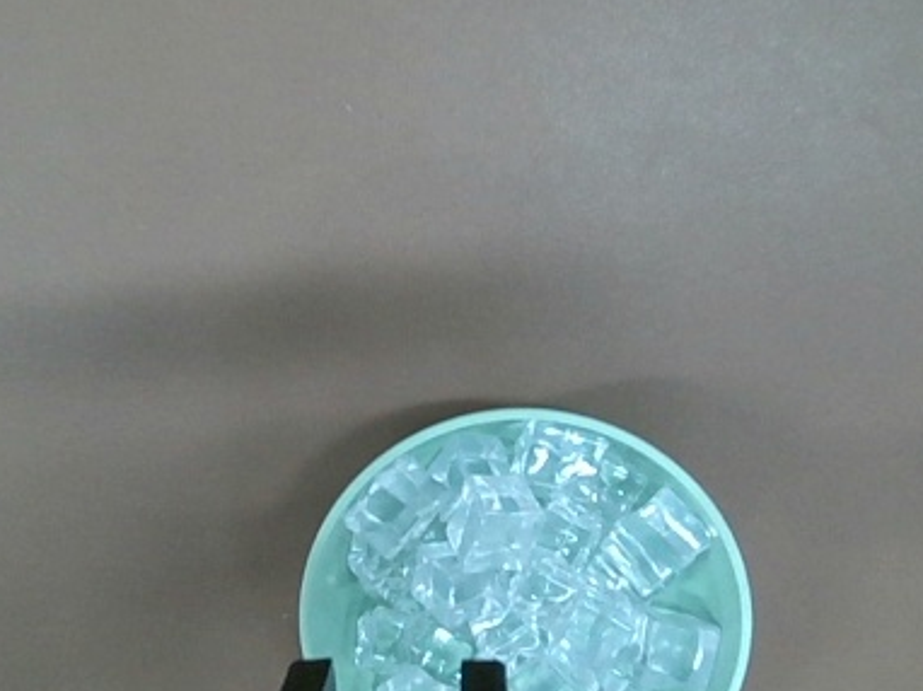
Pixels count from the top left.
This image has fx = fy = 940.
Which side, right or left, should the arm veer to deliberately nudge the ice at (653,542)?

Right

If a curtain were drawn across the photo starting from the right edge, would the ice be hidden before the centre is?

Yes

